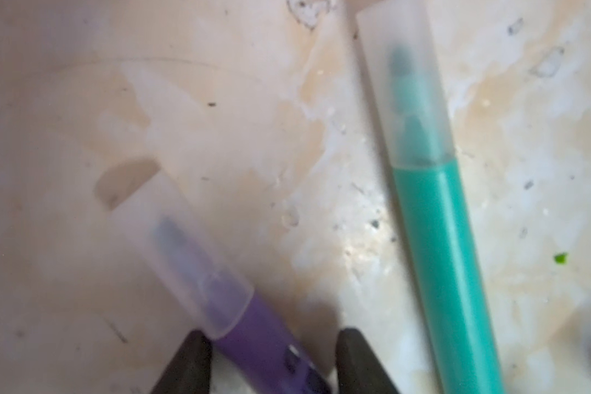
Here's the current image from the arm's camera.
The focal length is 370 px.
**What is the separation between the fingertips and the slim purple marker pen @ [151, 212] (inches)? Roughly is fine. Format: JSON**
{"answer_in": 2}

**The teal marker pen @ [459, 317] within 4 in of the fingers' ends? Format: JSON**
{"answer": true}

